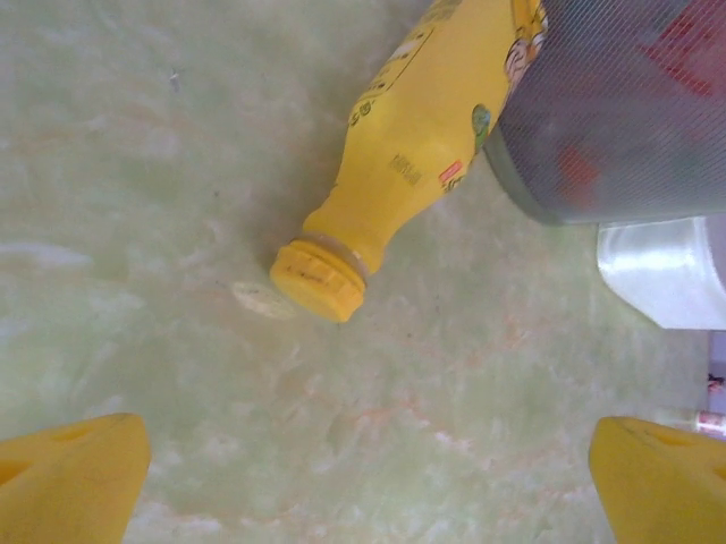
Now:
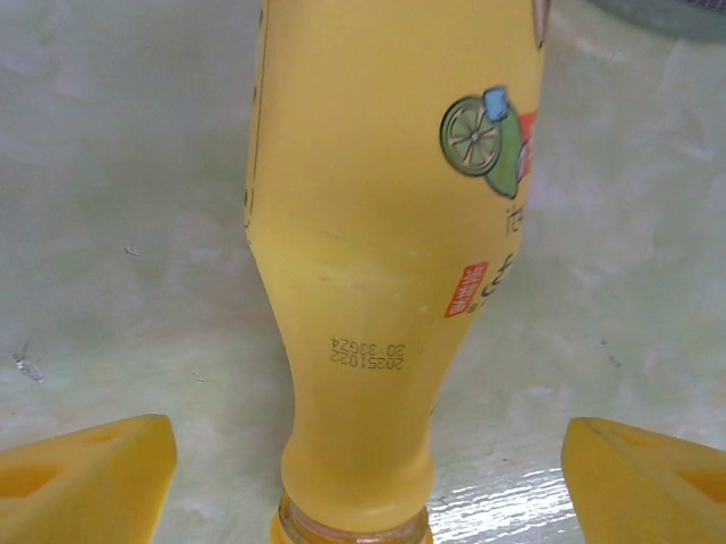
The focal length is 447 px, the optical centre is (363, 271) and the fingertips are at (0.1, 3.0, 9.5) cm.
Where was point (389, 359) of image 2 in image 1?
[412, 178]
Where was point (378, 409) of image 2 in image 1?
[392, 200]
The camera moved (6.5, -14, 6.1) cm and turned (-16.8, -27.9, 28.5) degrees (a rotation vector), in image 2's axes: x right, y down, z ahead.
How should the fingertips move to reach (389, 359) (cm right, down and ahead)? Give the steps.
Same point in image 1: (412, 178)
Lens distortion: small
With the camera's turn undone = (412, 178) rotated by (16.8, 27.9, -28.5) degrees = (568, -82)
Shift in y = -82 − 359 = -441 px
Pixels from centre = -82 − 271 = -353 px
Depth = (focal length × move down − pixels from centre × move ahead) / shift = (447 × (-14) − (-353) × 6.1) / (-441) = (-6258 − (-2153.3)) / (-441) = -4104.7 / (-441) = 9.3 cm
Right of the camera = (x − centre x) × depth / focal length = (389 − 363) × 9.3 / 447 = 0.5 cm
Down from the camera = (y − centre y) × depth / focal length = (359 − 271) × 9.3 / 447 = 1.8 cm
Offset = (right, down, depth) − fingertips = (0.5, 1.8, 9.3) − (0.1, 3.0, 9.5) = (0.4, -1.2, -0.2) cm
Would the fingertips close on that exact spot? maybe
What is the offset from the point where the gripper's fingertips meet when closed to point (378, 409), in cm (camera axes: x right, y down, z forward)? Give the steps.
Same point in image 1: (392, 200)
Lens distortion: small
With the camera's turn undone = (392, 200) rotated by (16.8, 27.9, -28.5) degrees = (556, -35)
Shift in y = -35 − 409 = -444 px
Pixels from centre = -35 − 271 = -306 px
Depth = (focal length × move down − pixels from centre × move ahead) / shift = (447 × (-14) − (-306) × 6.1) / (-444) = (-6258 − (-1866.6)) / (-444) = -4391.4 / (-444) = 9.9 cm
Right of the camera = (x − centre x) × depth / focal length = (378 − 363) × 9.9 / 447 = 0.3 cm
Down from the camera = (y − centre y) × depth / focal length = (409 − 271) × 9.9 / 447 = 3.1 cm
Offset = (right, down, depth) − fingertips = (0.3, 3.1, 9.9) − (0.1, 3.0, 9.5) = (0.2, 0.1, 0.4) cm
Would the fingertips close on that exact spot? yes
